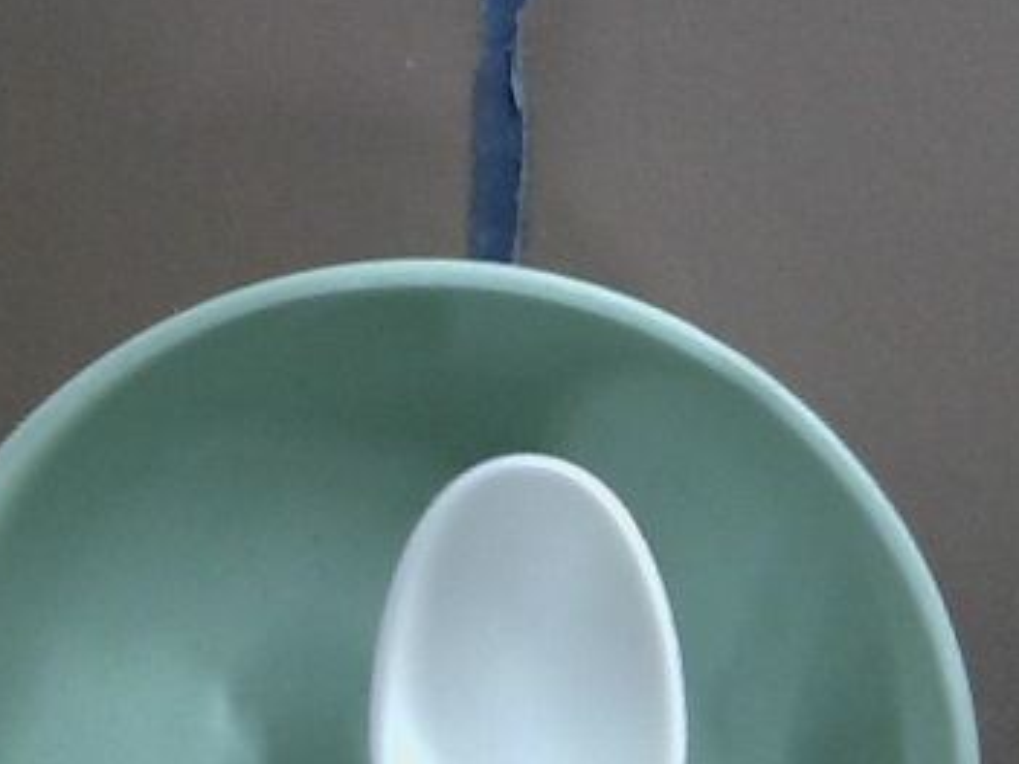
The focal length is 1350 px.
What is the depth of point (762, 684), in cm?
19.4
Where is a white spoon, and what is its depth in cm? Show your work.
Pixel: (529, 713)
Opposite edges: (373, 749), (683, 749)
Size in pixels = 683 - 373 = 310 px
Actual size ~ 3.5 cm
Distance = focal length * actual size / size in pixels = 1350 * 3.5 / 310 = 15.2 cm
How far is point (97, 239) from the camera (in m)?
0.214
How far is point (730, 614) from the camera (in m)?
0.195
